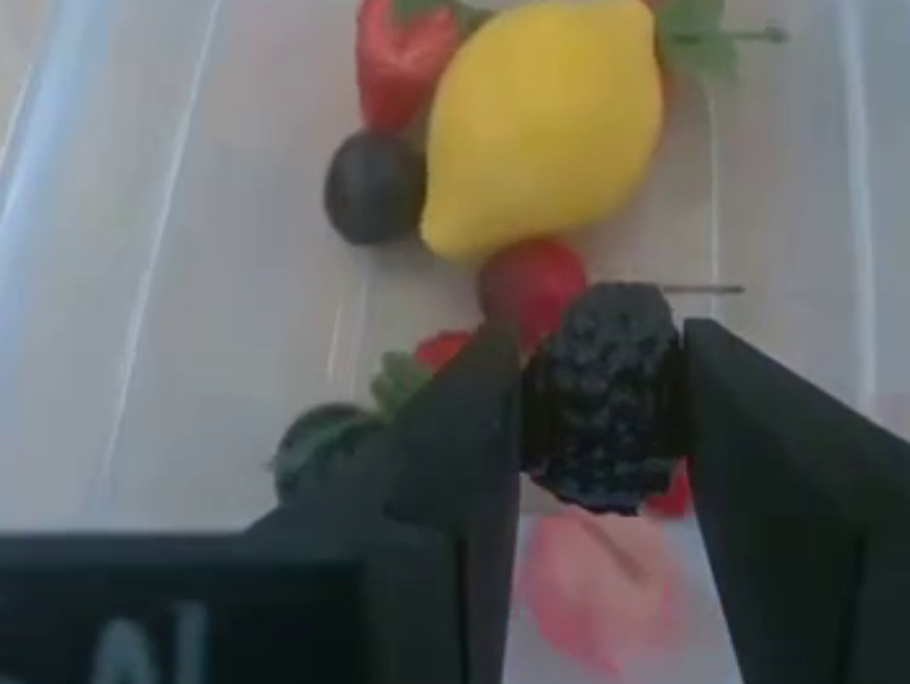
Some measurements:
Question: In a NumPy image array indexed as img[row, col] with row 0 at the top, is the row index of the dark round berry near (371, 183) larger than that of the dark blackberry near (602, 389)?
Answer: no

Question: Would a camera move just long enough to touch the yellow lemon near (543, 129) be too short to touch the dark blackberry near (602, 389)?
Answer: no

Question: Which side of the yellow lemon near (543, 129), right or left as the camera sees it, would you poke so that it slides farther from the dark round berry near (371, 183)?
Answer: left

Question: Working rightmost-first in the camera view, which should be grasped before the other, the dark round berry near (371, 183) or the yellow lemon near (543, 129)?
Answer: the yellow lemon

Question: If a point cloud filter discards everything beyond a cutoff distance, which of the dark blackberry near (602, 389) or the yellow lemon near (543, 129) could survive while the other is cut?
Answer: the dark blackberry

